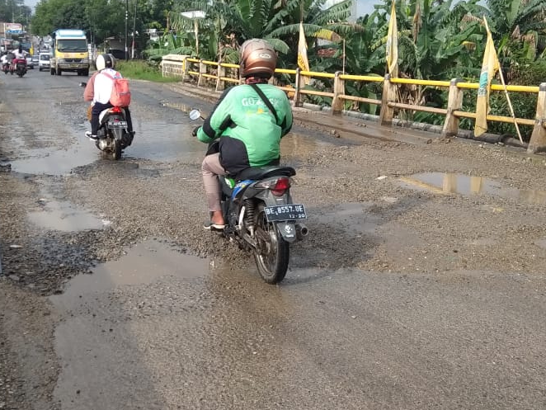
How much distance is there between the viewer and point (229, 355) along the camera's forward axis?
3965 mm

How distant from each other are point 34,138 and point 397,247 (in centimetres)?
886

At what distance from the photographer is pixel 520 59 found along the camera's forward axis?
22824 mm

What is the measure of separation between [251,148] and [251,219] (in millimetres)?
538

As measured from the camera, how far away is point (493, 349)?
4000 mm

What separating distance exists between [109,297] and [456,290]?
2.44 m

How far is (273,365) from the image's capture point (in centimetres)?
382

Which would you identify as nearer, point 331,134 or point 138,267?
point 138,267

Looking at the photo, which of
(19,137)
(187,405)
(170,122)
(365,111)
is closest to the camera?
(187,405)

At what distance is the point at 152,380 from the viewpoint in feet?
11.9

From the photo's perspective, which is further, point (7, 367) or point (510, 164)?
point (510, 164)

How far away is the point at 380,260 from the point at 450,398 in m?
2.39

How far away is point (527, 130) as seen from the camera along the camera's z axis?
15288 millimetres

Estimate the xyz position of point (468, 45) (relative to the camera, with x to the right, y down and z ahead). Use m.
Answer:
(6.32, -5.13, 22.53)

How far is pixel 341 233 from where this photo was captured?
657 cm

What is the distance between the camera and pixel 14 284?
16.8 feet

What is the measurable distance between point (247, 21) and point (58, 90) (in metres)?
7.26

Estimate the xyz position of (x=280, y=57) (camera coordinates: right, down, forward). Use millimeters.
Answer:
(278, -5169, 24604)

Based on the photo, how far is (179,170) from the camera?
9870mm

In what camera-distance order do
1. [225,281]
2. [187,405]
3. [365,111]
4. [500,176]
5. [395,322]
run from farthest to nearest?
[365,111], [500,176], [225,281], [395,322], [187,405]

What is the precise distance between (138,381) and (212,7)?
882 inches

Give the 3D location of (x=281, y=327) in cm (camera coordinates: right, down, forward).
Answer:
(5, 76, 436)

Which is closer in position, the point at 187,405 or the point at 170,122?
the point at 187,405
